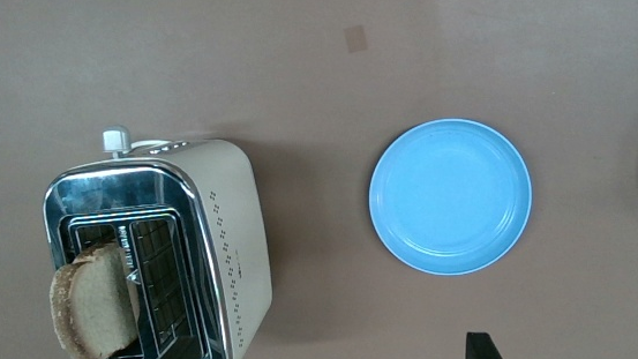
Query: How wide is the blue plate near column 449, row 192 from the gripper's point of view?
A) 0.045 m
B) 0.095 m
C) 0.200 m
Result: C)
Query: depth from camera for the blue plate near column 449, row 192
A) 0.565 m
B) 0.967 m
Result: A)
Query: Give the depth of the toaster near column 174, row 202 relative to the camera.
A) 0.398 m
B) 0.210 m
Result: A)
